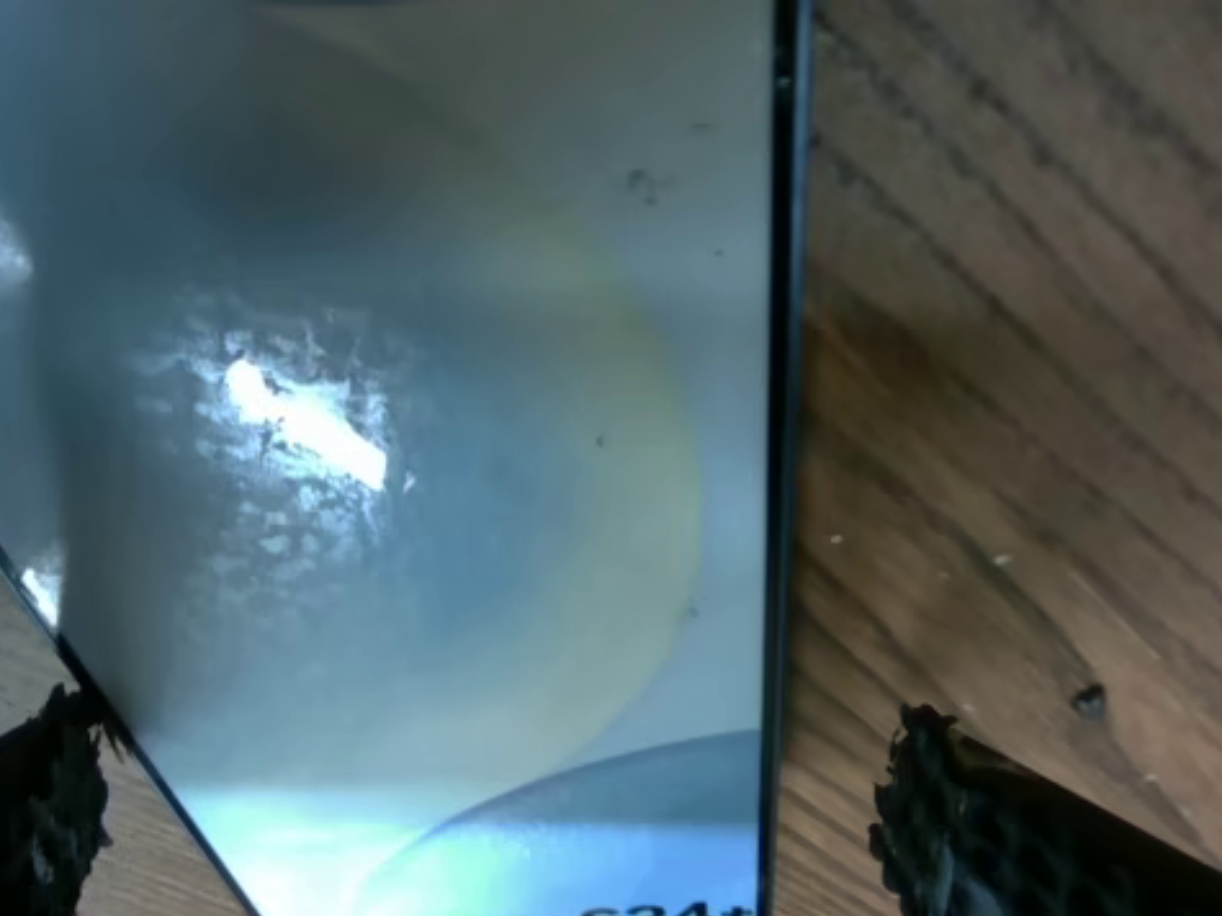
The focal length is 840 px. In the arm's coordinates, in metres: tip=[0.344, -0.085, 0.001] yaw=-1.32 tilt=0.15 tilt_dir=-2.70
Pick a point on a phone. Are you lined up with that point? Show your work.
Phone: pixel (299, 286)
Going straight down, the gripper lands at: (494, 698)
Error right in the picture: about -0.017 m
Error up in the picture: about 0.053 m
Picture right, in the arm's axes = (cos(yaw), sin(yaw)) = (cos(-1.32), sin(-1.32)) = (0.248, -0.969)
Picture up, in the arm's axes = (-sin(yaw), cos(yaw)) = (0.969, 0.248)
Move = error right * picture right + error up * picture up = -0.017 * (0.248, -0.969) + 0.053 * (0.969, 0.248) = (0.047, 0.030) m
Target = tip + move = (0.344, -0.085) + (0.047, 0.030) = (0.391, -0.055) m
Length of the move = sqrt(0.047^2 + 0.030^2) = 0.056 m
Lined up (within 0.02 m)? 0.056 >= 0.02, so no
